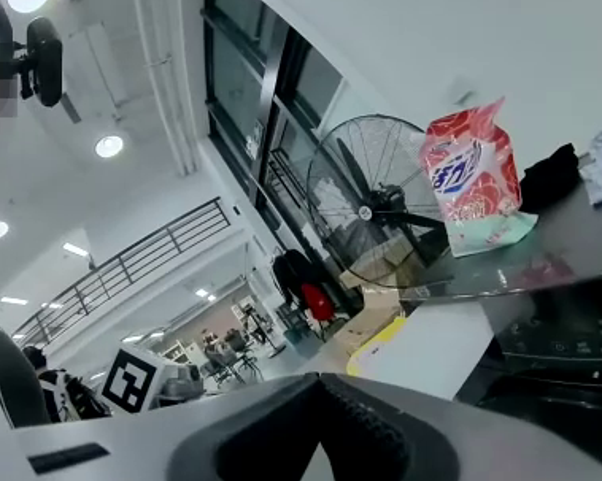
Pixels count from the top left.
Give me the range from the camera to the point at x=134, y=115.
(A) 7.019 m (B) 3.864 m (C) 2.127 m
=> (B)
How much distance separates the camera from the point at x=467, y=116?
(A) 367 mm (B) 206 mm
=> (A)
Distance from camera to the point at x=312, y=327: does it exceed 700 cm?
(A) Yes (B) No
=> (B)
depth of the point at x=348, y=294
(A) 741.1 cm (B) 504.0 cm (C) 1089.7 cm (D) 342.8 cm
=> (D)
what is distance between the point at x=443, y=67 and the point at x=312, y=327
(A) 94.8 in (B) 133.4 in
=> (B)
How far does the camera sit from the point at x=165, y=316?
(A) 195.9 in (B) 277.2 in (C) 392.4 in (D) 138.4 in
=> (A)
